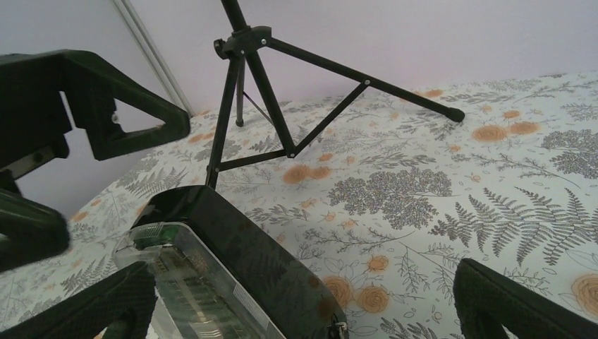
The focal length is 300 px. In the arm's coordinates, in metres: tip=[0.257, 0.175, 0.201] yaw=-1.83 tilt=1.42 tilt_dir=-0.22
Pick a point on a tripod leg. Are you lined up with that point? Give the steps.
Tripod leg: pixel (235, 63)
Going straight down, the gripper lands: below the picture
Error right in the picture ~ -0.089 m
Error up in the picture ~ 0.323 m
Picture right, in the arm's axes = (cos(yaw), sin(yaw)) = (cos(-1.83), sin(-1.83)) = (-0.256, -0.967)
Picture up, in the arm's axes = (-sin(yaw), cos(yaw)) = (0.967, -0.256)
Move = error right * picture right + error up * picture up = -0.089 * (-0.256, -0.967) + 0.323 * (0.967, -0.256) = (0.335, 0.003) m
Target = tip + move = (0.257, 0.175) + (0.335, 0.003) = (0.592, 0.178) m
Distance to move = sqrt(0.335**2 + 0.003**2) = 0.335 m
Lined up (within 0.02 m)? 0.335 >= 0.02, so no
